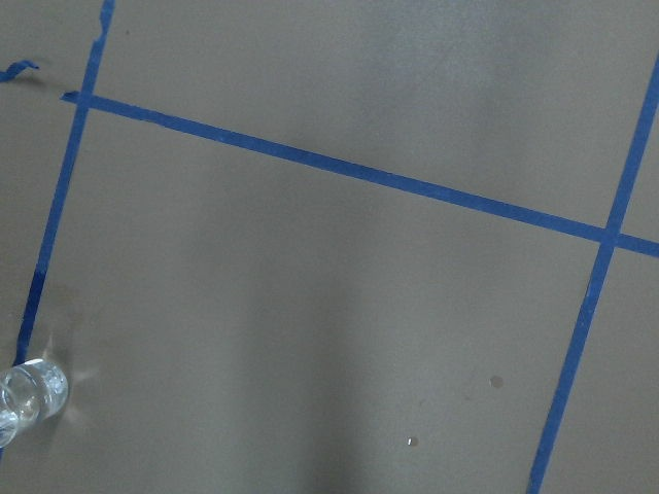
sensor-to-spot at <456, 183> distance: 13.6 inches
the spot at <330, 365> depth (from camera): 14.0 inches
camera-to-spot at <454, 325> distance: 13.7 inches
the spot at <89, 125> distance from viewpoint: 14.4 inches
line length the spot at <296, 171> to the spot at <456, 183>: 4.6 inches
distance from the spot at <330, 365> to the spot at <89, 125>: 10.3 inches
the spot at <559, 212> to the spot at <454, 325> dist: 4.3 inches
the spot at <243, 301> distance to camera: 14.2 inches
